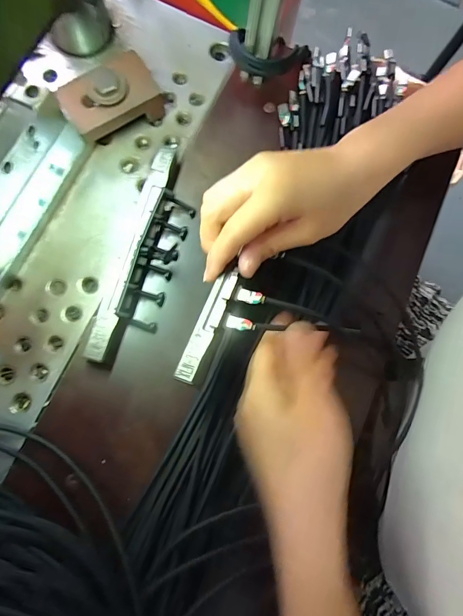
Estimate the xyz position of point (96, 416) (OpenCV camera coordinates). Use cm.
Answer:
(-10.2, 8.2, 26.9)

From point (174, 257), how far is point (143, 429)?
138 mm

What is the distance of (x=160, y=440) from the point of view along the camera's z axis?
26.6cm

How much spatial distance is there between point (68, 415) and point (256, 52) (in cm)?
33.9

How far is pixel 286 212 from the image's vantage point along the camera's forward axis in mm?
223

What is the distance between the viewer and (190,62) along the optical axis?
1.079 ft

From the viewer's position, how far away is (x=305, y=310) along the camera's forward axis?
0.791ft

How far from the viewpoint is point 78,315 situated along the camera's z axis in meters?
0.279

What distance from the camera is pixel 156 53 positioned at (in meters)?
0.325

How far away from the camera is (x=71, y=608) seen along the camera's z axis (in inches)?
8.24

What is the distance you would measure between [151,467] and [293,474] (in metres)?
0.115

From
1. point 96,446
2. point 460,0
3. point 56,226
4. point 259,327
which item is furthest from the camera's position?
point 460,0

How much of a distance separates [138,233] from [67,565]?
0.743 ft

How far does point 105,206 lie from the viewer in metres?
0.298

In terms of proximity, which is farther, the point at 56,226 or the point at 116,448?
the point at 56,226

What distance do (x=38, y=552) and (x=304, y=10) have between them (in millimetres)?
1869

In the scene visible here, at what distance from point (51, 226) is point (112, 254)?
0.181 ft

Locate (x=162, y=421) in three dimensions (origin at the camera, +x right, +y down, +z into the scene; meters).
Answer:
(-0.052, 0.085, 0.268)

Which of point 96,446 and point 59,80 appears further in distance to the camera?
point 59,80

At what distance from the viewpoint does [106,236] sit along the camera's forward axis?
0.293 m

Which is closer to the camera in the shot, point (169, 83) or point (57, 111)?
point (57, 111)

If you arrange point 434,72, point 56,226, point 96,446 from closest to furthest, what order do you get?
point 96,446 < point 56,226 < point 434,72

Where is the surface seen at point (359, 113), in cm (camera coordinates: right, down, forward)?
(11.7, -17.8, 32.4)
